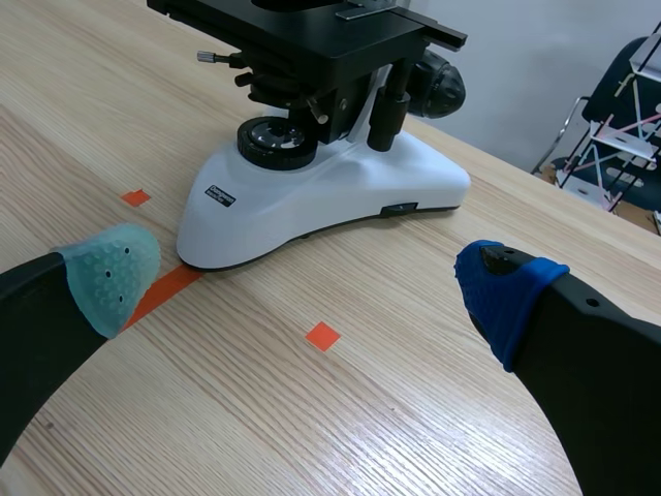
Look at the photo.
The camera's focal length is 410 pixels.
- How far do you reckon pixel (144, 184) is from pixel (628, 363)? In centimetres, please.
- 39.7 centimeters.
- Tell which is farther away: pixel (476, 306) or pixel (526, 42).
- Pixel (526, 42).
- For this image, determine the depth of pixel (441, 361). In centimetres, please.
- 30.6 centimeters.
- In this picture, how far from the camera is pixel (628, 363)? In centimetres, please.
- 6.6 centimeters.
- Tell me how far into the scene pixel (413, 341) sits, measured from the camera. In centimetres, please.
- 31.4 centimeters.
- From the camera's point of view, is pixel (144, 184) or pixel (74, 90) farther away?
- Pixel (74, 90).
